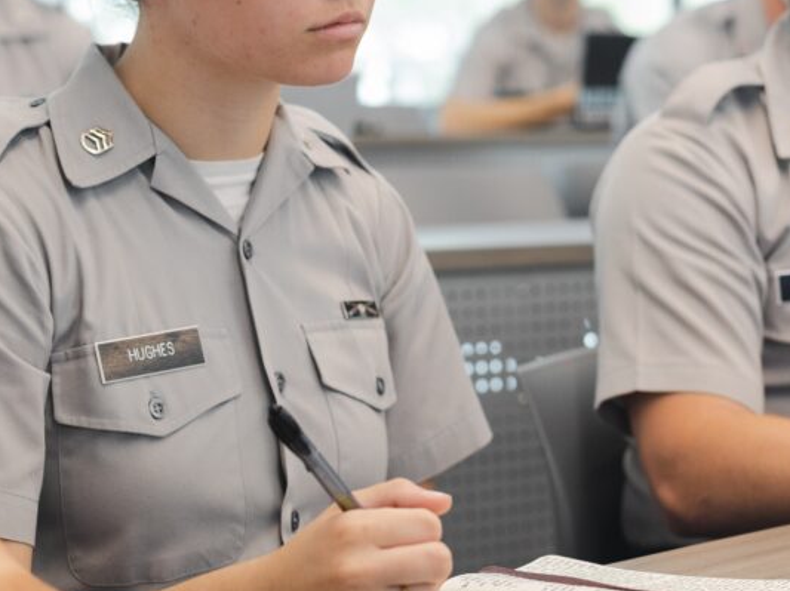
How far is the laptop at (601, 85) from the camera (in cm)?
576.6
